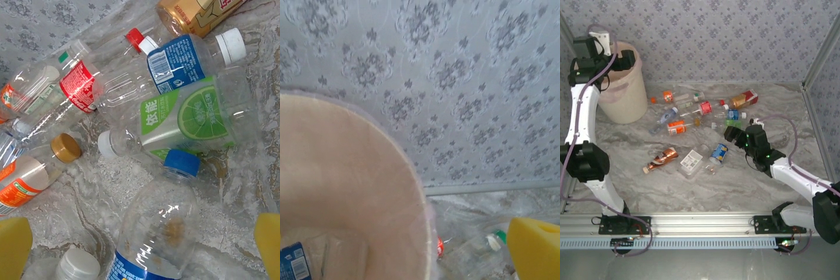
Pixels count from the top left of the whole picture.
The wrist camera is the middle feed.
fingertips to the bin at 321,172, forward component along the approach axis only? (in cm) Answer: 19.0 centimeters.
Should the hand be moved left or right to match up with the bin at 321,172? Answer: Left.
